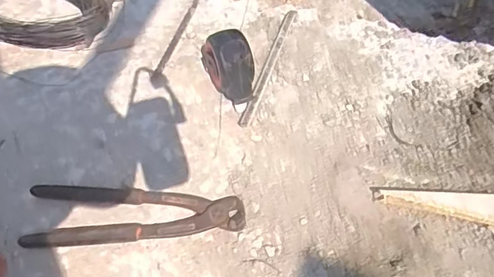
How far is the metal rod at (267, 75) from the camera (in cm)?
58.2
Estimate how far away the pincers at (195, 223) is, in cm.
48.1
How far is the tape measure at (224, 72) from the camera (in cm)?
54.7
